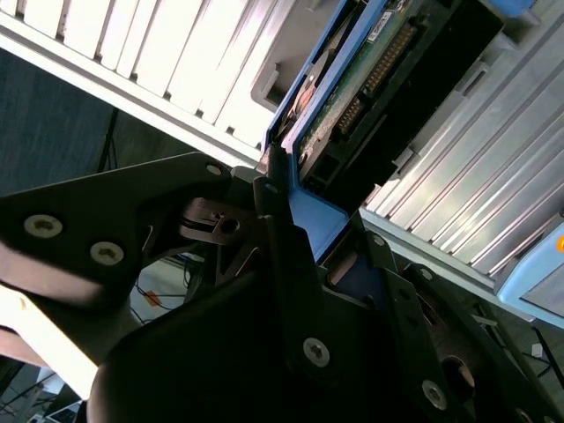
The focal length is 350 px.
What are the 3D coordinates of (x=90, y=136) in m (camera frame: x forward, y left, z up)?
(1.247, 0.687, 0.264)

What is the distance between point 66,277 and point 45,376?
2.176 m

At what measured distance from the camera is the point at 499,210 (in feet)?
1.532

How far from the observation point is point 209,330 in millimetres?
66

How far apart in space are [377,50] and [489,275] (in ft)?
1.714

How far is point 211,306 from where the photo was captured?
71 mm

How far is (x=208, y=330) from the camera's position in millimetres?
66

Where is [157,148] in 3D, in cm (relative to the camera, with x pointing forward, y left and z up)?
(126.7, 45.0, 22.2)

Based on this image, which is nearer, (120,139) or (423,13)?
(423,13)

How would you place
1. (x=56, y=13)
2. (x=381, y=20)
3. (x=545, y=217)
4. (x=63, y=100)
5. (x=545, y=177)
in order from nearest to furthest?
(x=381, y=20) < (x=56, y=13) < (x=545, y=177) < (x=545, y=217) < (x=63, y=100)

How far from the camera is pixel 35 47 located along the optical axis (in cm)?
36.7

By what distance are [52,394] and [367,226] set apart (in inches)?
83.07

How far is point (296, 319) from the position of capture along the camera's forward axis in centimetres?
7.0

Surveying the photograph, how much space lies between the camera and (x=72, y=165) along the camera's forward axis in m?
1.307

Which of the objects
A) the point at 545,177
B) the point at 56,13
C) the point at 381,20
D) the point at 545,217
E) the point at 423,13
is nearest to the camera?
the point at 423,13

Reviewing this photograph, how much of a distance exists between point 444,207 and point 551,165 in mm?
135

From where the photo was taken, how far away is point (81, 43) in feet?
1.190

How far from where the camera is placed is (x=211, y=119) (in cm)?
40.5

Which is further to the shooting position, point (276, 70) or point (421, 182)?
point (421, 182)

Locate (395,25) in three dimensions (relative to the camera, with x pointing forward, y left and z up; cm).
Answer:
(11.3, -3.7, 6.0)

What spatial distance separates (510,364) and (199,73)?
37.5 cm

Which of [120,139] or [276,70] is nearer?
[276,70]

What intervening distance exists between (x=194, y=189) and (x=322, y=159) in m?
0.051
